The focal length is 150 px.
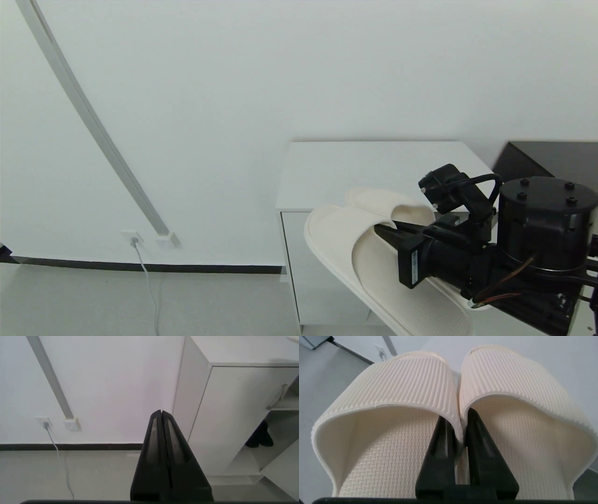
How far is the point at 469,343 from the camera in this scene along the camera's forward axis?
0.37 metres
